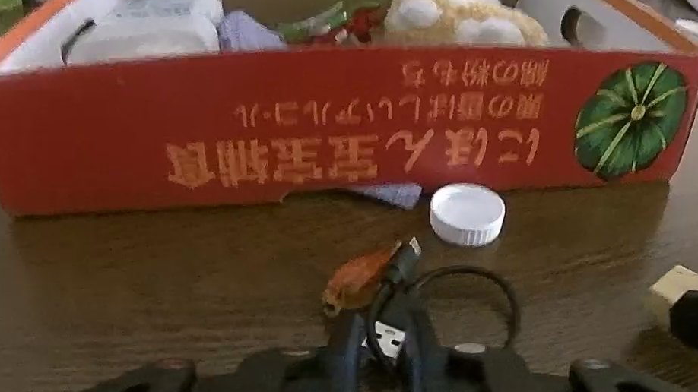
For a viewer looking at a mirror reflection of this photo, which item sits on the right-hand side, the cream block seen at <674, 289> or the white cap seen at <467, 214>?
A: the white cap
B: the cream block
A: the white cap
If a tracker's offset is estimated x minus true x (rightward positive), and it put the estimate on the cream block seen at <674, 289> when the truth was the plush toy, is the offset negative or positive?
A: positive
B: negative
A: positive
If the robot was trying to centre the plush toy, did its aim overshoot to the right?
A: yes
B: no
B: no
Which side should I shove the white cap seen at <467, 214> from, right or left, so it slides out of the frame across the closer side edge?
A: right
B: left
B: left
